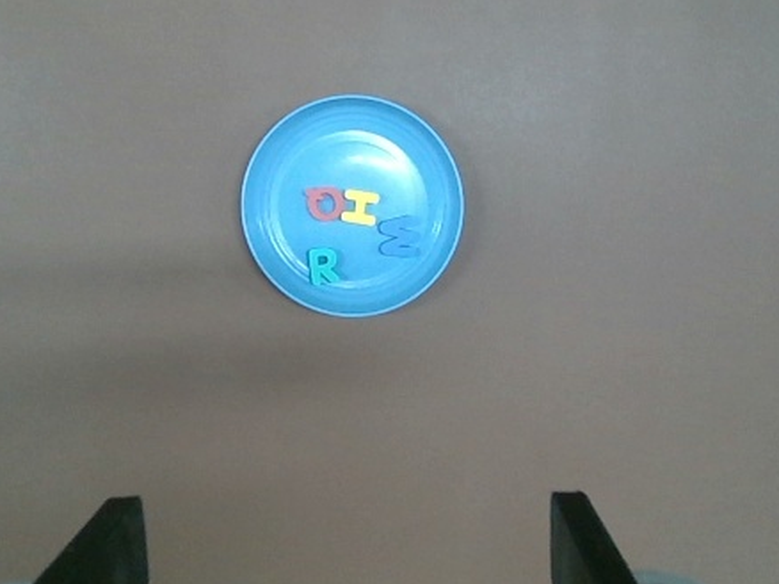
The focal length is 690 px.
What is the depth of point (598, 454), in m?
0.675
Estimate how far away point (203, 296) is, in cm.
64.4
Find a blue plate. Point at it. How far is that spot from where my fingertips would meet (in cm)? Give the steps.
Where the fingertips would meet: at (349, 503), depth ≈ 16.4 cm
Blue plate: at (353, 187), depth ≈ 63.0 cm
Forward = object depth - fingertip depth = 63.0 - 16.4 = 46.6 cm
Right of the fingertips ≈ -2.7 cm
Down from the fingertips ≈ -11.9 cm
Distance = √(forward² + right² + down²) = √(46.6² + (-2.7)² + (-11.9)²) = 48.2 cm
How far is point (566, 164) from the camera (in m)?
0.639
